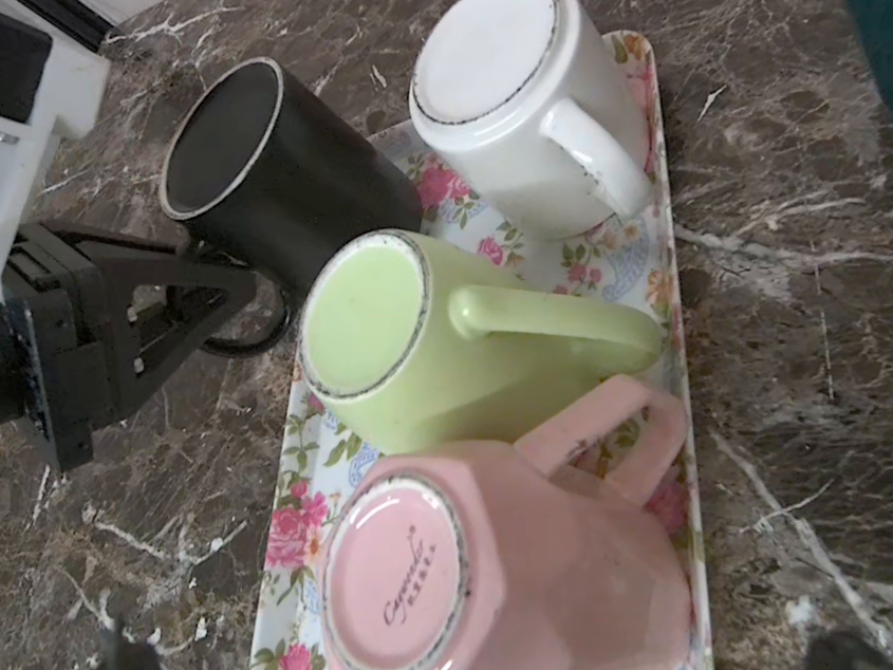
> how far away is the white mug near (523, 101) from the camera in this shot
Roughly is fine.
27 cm
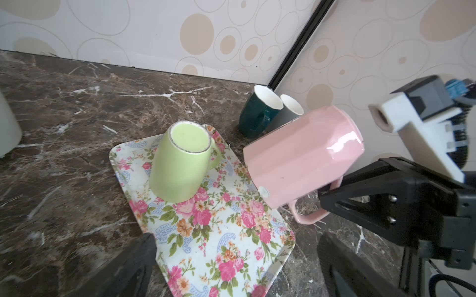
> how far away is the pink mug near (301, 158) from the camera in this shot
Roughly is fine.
17 cm
